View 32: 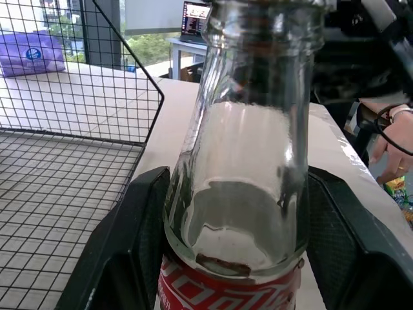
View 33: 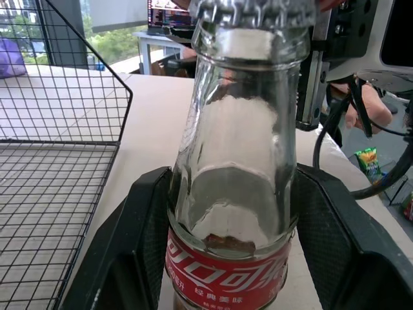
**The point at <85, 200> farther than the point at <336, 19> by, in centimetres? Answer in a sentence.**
Depth difference is 11.7 cm.

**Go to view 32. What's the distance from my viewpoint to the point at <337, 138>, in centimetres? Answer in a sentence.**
The camera is 41.7 cm from the point at <337, 138>.

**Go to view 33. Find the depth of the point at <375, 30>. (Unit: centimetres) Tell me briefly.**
Maybe 11.6 cm.

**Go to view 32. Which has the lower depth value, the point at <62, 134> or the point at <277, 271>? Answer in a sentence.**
The point at <277, 271> is the nearer one.

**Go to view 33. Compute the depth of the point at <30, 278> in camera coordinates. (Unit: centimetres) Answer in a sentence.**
Its depth is about 16.5 cm.

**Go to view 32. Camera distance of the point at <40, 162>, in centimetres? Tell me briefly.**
Approximately 27.2 cm.

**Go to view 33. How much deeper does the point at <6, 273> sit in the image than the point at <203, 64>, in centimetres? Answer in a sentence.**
The point at <6, 273> sits 9.1 cm further back.

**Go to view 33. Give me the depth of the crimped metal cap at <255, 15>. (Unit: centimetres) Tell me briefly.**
Around 6.2 cm.

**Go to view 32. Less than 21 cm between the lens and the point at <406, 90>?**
yep

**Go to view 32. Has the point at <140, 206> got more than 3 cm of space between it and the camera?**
yep

